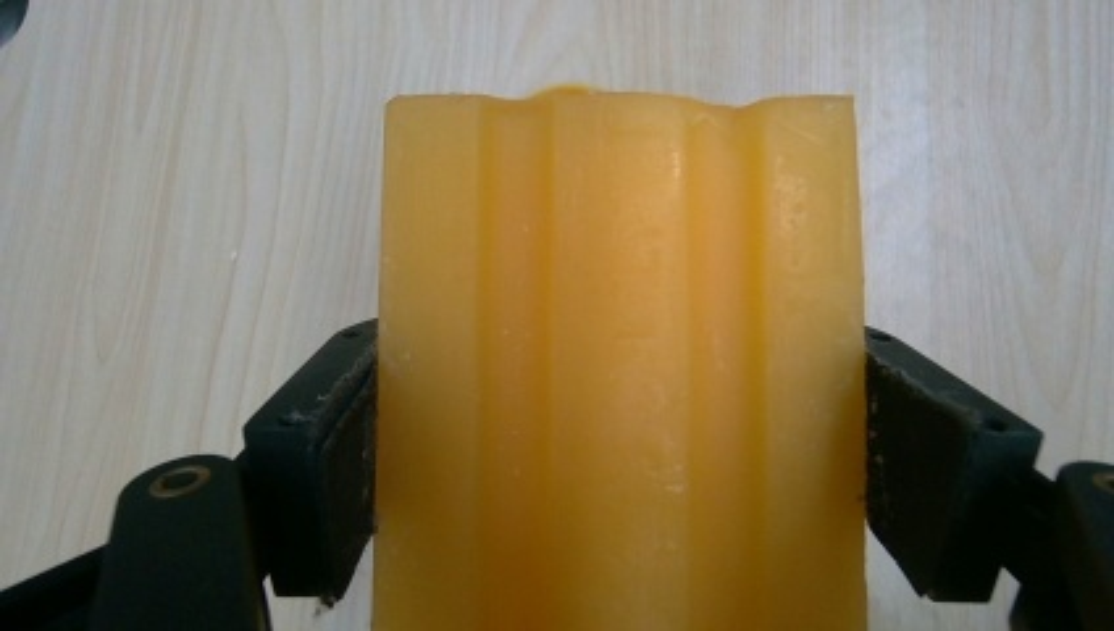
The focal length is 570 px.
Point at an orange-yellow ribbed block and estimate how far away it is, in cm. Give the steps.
Location: (621, 471)
Edge pixels: (382, 361), (863, 361)
Span in pixels = 863 − 382 = 481 px
Actual span ≈ 6.6 cm
Distance = focal length × actual span ÷ span in pixels = 570 × 6.6 ÷ 481 = 7.8 cm
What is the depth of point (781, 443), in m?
0.076
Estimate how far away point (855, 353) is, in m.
0.077
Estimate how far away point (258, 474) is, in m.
0.065
